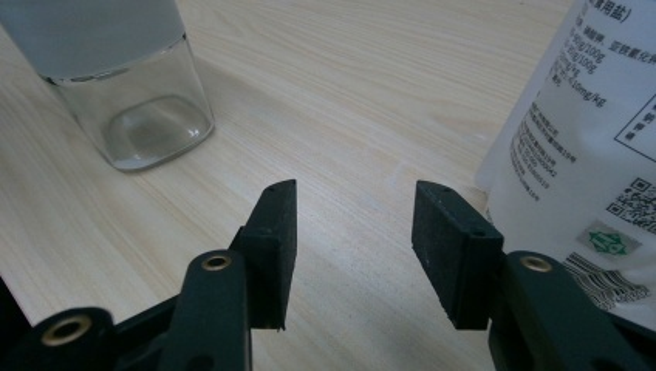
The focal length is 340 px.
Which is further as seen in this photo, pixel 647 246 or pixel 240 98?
pixel 240 98

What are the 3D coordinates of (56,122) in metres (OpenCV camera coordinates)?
(-0.194, -0.045, 0.239)

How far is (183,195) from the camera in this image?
19.5cm

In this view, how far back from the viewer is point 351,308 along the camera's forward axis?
0.499 feet

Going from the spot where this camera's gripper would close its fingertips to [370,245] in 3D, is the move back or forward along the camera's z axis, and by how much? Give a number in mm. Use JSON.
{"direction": "forward", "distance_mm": 60}

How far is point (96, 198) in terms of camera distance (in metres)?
0.194

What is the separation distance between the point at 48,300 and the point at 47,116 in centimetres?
15.5

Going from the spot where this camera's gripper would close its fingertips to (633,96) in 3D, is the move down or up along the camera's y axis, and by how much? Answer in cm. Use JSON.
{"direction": "up", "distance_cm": 2.9}

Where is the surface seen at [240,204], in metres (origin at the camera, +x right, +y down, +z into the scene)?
(-0.049, 0.011, 0.190)

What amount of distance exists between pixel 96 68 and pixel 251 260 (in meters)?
0.141

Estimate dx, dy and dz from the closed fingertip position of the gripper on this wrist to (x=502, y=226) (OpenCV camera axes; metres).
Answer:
(0.068, 0.012, 0.036)

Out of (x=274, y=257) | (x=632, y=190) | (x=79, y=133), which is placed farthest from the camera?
(x=79, y=133)

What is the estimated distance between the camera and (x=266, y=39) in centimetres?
31.3

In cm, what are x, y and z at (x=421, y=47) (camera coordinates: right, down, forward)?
(8.4, -12.4, 30.0)

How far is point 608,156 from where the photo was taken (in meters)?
0.094

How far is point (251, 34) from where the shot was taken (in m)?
0.320

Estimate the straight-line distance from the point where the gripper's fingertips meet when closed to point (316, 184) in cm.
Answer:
8.8

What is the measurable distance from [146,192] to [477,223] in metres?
0.185

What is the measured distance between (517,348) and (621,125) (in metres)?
0.068

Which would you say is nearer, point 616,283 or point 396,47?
point 616,283

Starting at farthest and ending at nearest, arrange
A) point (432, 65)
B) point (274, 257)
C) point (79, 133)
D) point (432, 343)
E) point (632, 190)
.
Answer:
point (432, 65) → point (79, 133) → point (432, 343) → point (632, 190) → point (274, 257)

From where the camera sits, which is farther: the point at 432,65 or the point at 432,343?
the point at 432,65

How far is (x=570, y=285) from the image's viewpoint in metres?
0.062

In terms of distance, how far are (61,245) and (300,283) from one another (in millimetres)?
128

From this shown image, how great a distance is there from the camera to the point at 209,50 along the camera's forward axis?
0.992ft

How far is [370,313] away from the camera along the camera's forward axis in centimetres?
15.1

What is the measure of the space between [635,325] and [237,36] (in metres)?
0.338
